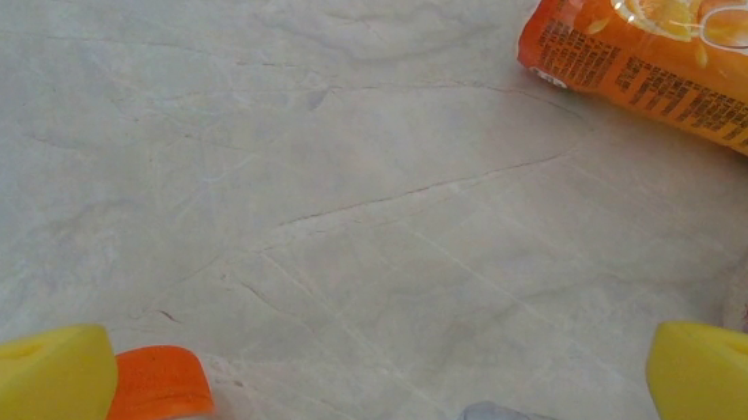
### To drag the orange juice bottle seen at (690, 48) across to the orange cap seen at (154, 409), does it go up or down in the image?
Down.

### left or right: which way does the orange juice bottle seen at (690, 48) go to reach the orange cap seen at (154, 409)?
Left.

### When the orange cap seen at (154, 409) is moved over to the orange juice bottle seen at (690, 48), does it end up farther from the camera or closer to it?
Farther.

